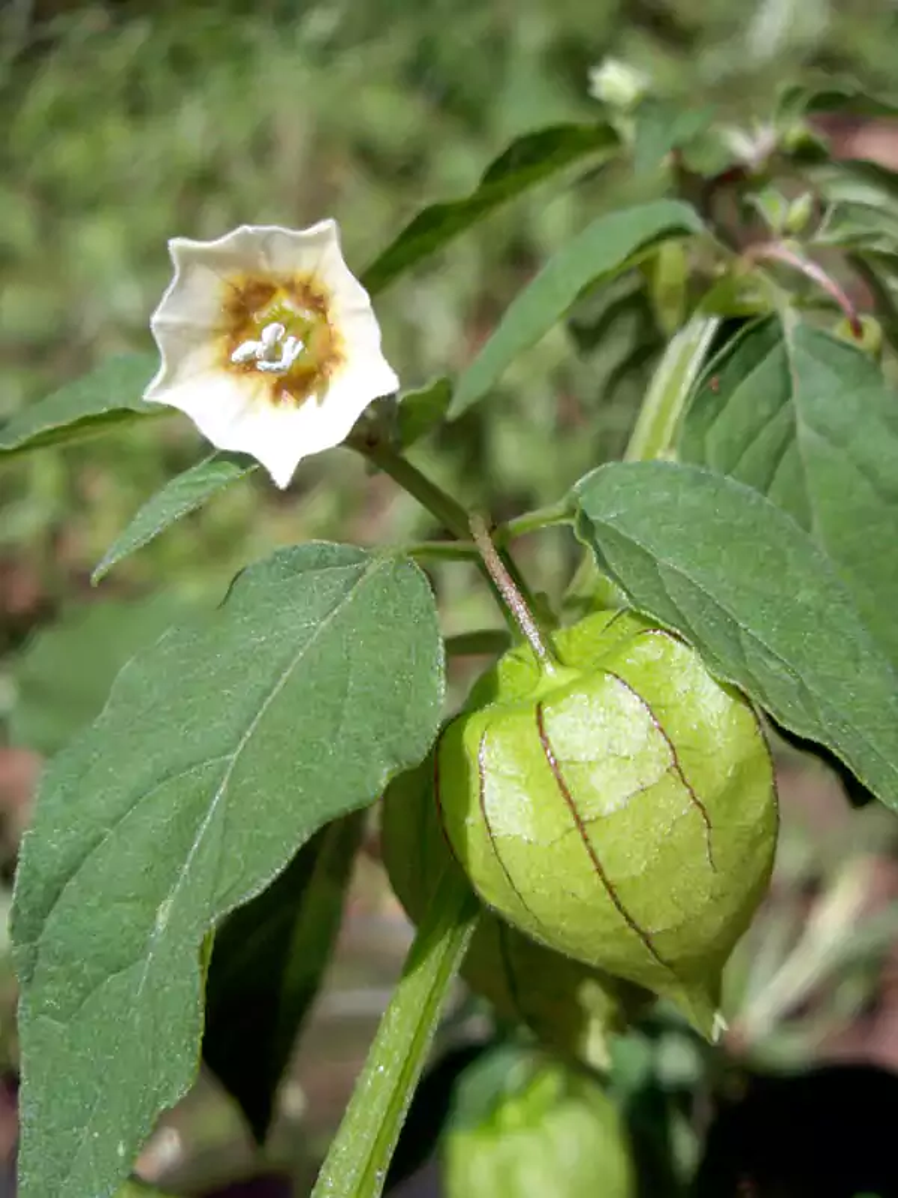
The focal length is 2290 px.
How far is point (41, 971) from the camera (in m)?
0.152
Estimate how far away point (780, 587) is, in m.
0.155
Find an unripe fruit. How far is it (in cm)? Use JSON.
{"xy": [615, 804], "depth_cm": 15.3}
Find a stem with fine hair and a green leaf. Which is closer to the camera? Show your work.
Stem with fine hair: pixel (512, 595), depth ~ 16.3 cm
Green leaf: pixel (274, 968), depth ~ 19.6 cm
Comparison: 16.3 < 19.6
Closer: stem with fine hair
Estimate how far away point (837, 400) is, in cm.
18.1
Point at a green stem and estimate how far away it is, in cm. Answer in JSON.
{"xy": [439, 511], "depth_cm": 17.6}
